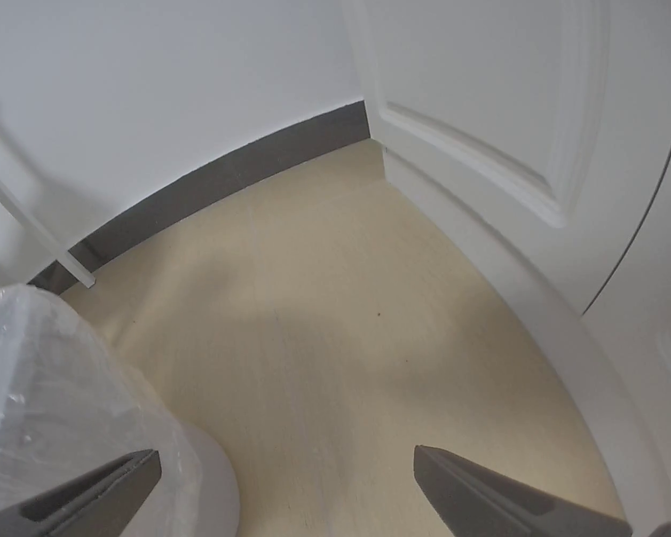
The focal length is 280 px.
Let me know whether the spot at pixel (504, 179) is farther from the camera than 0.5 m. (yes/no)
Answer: No.
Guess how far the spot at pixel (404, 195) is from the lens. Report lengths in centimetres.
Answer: Approximately 48.0 cm.
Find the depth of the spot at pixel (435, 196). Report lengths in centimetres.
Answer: Approximately 37.5 cm.
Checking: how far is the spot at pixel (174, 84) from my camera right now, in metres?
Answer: Approximately 0.444 m.
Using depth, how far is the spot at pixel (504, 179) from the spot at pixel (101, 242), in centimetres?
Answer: Approximately 80.5 cm.
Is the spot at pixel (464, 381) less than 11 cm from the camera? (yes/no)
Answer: No.
